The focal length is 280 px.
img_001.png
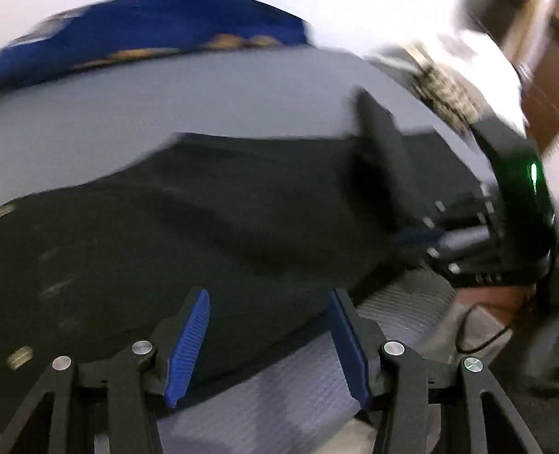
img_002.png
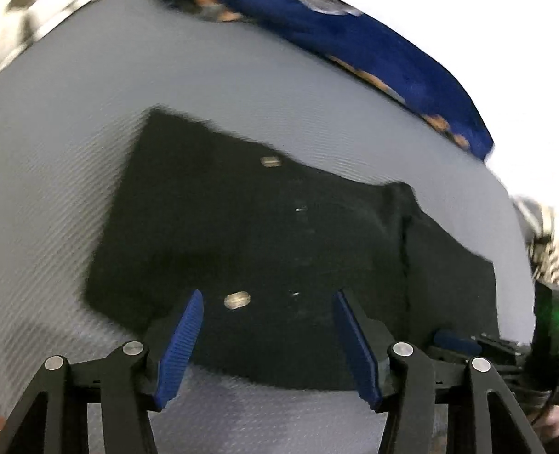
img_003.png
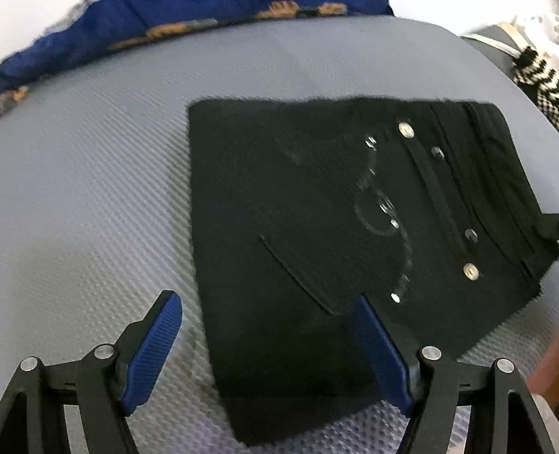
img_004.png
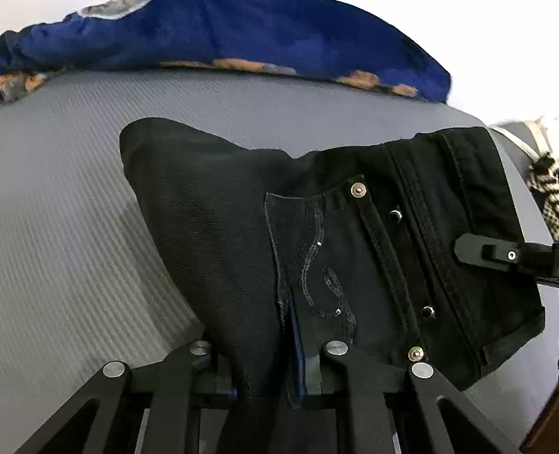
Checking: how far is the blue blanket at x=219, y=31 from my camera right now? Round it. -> 26 centimeters.
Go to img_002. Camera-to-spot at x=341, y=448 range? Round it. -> 18 centimeters.
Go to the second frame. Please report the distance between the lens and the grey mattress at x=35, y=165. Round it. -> 16 centimeters.
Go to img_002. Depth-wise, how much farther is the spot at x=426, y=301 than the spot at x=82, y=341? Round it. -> 15 centimeters.
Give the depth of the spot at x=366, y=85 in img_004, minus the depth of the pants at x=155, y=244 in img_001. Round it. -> 17 centimeters.
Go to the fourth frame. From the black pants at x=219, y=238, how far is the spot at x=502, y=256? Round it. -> 16 centimeters.
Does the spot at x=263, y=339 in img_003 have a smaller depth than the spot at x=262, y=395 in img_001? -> Yes.
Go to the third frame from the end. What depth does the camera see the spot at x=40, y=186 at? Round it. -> 16 centimeters.
